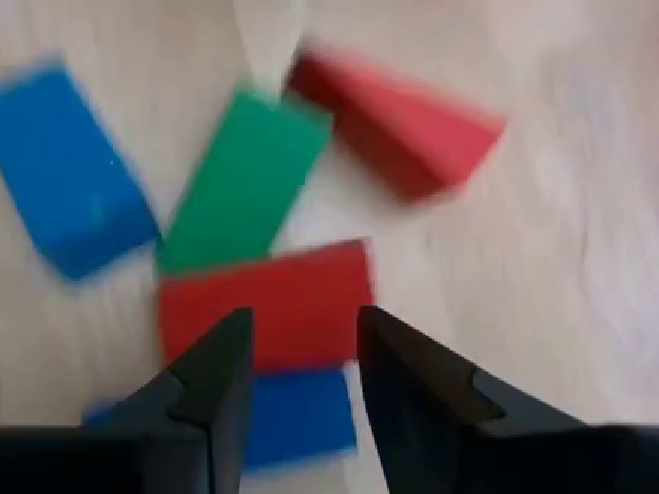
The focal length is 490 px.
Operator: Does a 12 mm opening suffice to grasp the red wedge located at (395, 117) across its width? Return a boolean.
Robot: False
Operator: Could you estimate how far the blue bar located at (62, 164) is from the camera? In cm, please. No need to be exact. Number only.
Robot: 13
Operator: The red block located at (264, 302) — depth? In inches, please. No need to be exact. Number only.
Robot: 5
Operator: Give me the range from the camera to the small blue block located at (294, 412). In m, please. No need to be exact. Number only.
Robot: 0.13
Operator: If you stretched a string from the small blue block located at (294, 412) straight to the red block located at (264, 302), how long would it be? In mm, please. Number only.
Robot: 30
